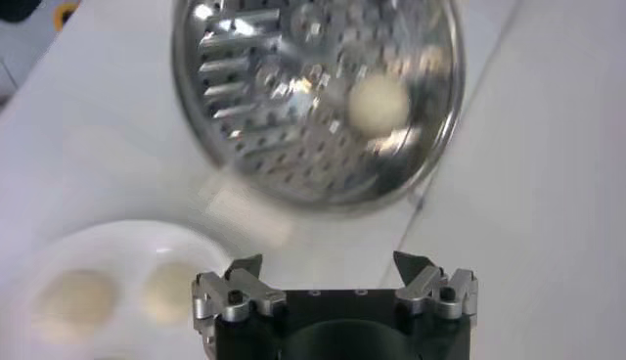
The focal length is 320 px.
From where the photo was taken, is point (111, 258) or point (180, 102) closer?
point (180, 102)

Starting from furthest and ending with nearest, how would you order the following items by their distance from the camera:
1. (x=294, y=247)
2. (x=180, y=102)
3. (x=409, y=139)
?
(x=294, y=247) → (x=409, y=139) → (x=180, y=102)

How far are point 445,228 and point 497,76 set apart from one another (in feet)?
1.048

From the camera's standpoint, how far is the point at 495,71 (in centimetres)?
64.0

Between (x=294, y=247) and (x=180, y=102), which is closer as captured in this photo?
(x=180, y=102)

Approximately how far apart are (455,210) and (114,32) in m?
0.589

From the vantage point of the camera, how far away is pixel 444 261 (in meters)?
0.580

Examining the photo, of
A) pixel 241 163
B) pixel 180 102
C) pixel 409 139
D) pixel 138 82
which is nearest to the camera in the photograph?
pixel 180 102

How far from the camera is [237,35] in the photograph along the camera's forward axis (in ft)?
1.048

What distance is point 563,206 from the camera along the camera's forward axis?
593 millimetres

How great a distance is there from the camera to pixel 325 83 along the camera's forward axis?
14.25 inches

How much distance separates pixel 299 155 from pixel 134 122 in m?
0.233

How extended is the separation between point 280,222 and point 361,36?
0.780ft

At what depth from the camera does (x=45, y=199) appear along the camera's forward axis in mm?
388

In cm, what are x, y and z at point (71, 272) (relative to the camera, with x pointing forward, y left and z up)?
(39.2, 30.0, -10.6)

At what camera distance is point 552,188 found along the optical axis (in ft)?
1.953

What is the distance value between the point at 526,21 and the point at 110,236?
0.823 metres

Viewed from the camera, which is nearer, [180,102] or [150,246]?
[180,102]

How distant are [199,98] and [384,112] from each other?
0.189 metres

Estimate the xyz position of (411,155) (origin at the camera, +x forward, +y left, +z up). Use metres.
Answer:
(0.366, -0.109, 0.035)

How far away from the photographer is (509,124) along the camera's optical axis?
1.877 ft

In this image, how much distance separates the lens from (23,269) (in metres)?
0.367

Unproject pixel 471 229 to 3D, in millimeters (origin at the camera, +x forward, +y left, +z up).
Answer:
(584, -285, -79)
